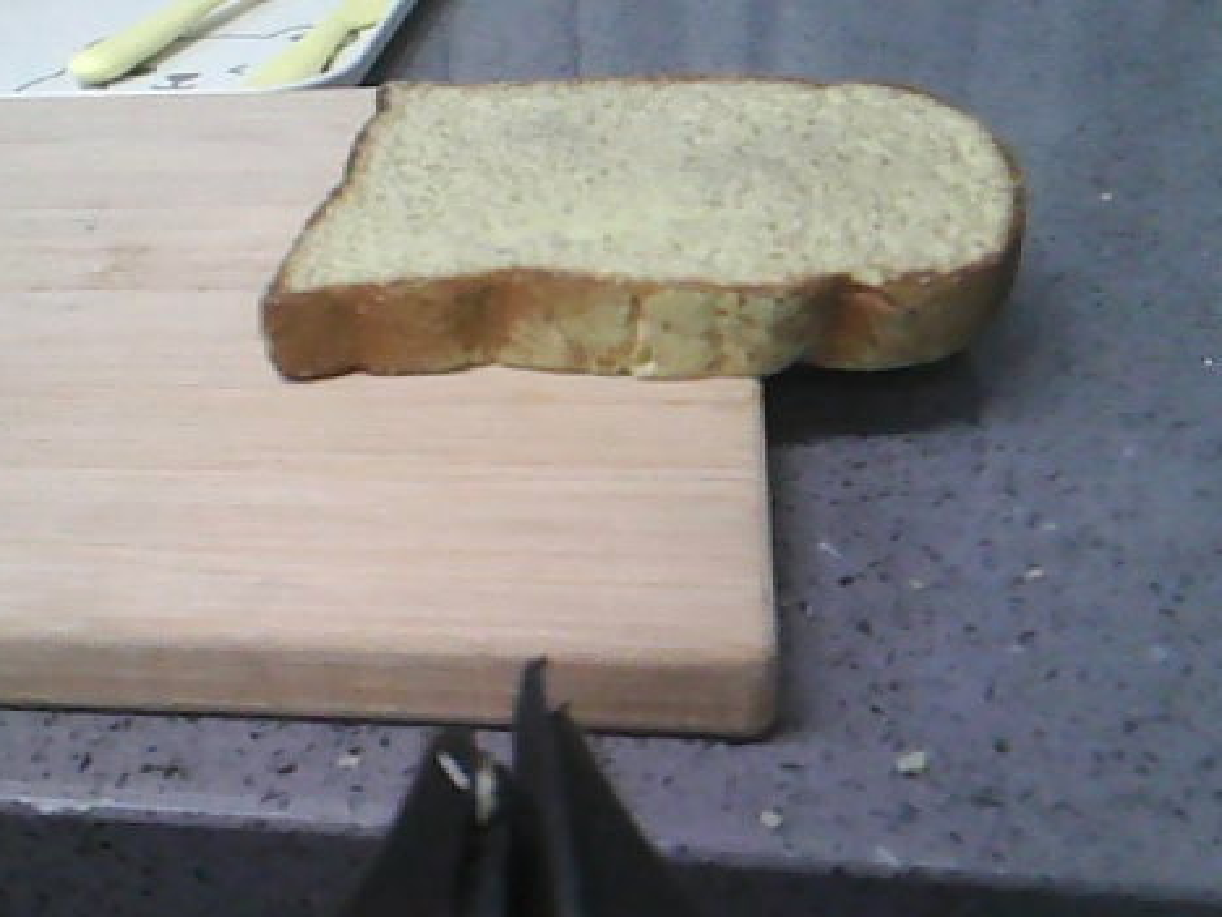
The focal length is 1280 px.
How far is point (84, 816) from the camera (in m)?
0.18
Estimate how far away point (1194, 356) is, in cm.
25.9
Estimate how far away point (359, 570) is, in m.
0.20
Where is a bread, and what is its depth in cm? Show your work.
Location: (661, 218)
Edge pixels: (301, 230), (1021, 226)
Apparent span = sqrt((1021 - 301)^2 + (230 - 226)^2) = 720 px
Physical span: about 13.9 cm
Distance from the camera = focal length * physical span / apparent span = 1280 * 13.9 / 720 = 24.7 cm
